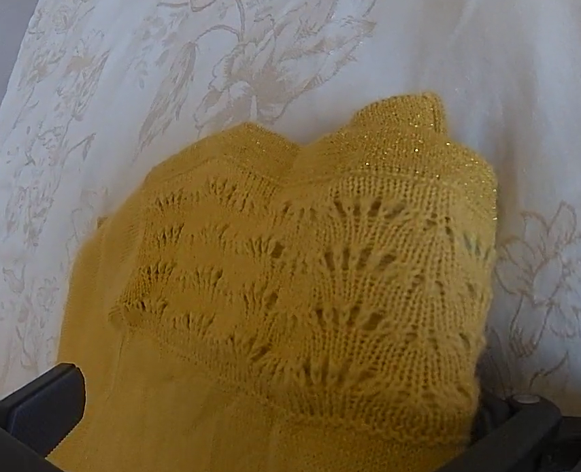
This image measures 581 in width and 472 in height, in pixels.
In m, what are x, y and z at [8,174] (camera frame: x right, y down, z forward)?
(-0.348, -0.080, 0.562)

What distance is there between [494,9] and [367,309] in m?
0.113

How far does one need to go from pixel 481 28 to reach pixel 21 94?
67.7 cm

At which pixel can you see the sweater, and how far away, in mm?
(313,282), 116 mm

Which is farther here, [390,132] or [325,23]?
[325,23]

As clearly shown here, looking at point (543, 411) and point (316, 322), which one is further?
point (316, 322)

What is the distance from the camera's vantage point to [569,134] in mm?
119

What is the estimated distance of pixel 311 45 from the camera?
0.694 ft

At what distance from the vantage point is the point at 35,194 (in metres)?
0.466

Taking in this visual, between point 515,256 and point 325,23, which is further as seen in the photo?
point 325,23

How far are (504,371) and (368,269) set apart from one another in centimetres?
4.6

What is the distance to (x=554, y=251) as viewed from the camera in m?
0.114

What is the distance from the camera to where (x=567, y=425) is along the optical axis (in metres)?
0.082

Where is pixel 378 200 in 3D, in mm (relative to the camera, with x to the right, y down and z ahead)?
(19, -8, 111)

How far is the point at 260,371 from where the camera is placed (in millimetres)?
121

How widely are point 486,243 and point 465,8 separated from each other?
3.71 inches

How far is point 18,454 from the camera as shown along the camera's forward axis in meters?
0.066

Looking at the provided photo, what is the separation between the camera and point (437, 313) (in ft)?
0.327
